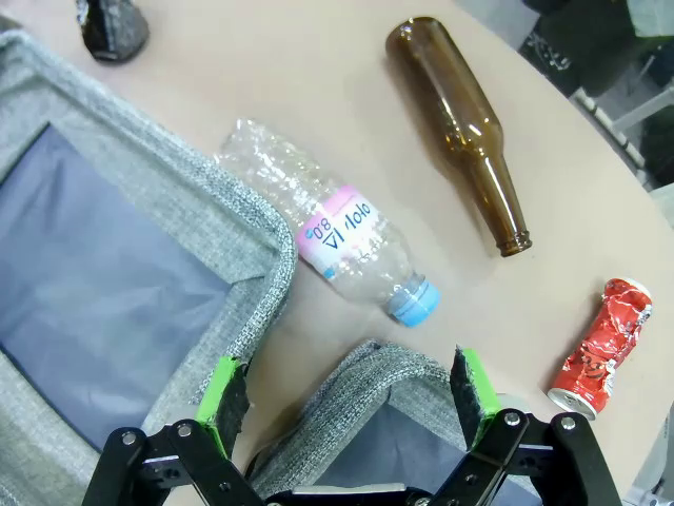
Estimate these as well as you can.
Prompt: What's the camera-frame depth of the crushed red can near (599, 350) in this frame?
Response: Depth: 10.3 inches.

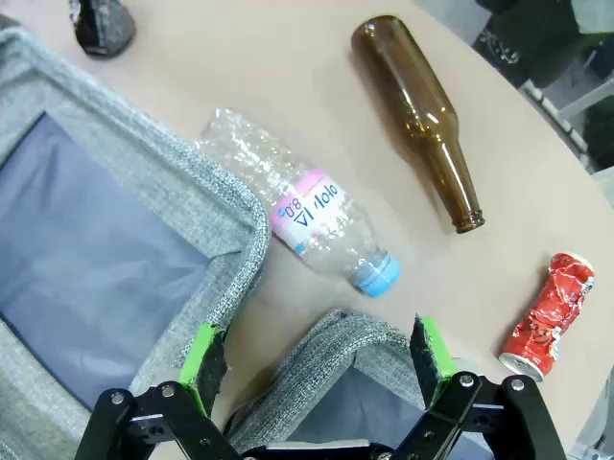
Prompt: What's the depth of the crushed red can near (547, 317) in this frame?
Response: Depth: 10.3 inches.

